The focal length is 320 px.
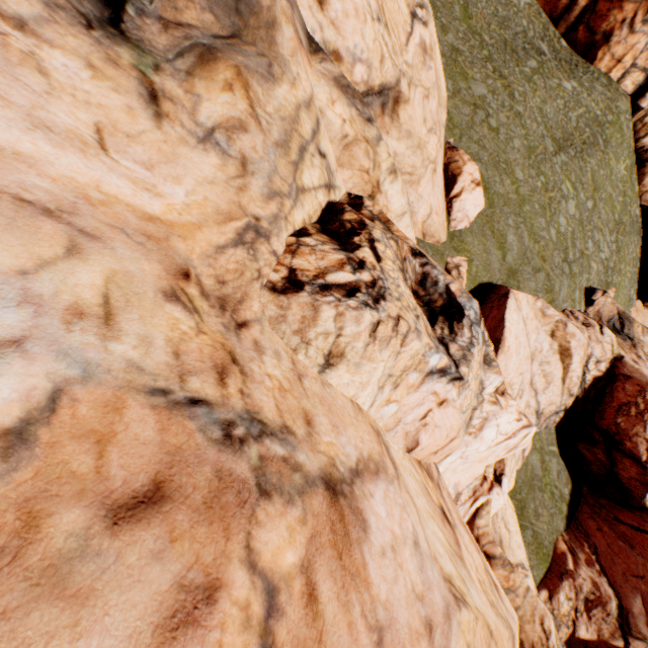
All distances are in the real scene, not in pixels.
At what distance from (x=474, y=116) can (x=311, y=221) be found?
15.2 m

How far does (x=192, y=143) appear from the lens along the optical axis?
15.9ft

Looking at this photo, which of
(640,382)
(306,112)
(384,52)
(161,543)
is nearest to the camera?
(161,543)

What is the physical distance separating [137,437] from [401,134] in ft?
38.0

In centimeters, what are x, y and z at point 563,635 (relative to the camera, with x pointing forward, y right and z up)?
(1158, 856, -1113)

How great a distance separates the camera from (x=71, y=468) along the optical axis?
6.07 ft

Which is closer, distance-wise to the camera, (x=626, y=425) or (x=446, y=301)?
(x=446, y=301)

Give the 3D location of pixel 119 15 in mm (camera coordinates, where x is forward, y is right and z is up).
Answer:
(4805, -3025, 4572)

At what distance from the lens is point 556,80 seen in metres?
21.8

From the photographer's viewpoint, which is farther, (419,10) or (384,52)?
(419,10)

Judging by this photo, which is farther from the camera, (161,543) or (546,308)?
(546,308)

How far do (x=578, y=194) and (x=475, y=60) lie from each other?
10.1 meters

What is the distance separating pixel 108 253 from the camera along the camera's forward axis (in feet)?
10.4

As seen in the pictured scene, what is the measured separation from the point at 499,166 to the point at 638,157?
3224 cm

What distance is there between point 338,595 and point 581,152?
2824cm

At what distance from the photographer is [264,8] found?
19.9 feet

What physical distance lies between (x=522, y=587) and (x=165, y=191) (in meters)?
14.5

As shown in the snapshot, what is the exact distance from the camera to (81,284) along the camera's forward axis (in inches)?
108

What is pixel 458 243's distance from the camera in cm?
1303

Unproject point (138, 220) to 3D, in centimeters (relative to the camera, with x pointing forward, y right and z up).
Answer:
(374, -214, 120)

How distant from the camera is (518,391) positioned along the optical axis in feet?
43.5

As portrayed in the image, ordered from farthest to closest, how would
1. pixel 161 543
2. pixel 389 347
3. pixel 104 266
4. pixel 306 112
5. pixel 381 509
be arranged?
pixel 306 112, pixel 389 347, pixel 381 509, pixel 104 266, pixel 161 543

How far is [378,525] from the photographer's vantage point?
10.4ft
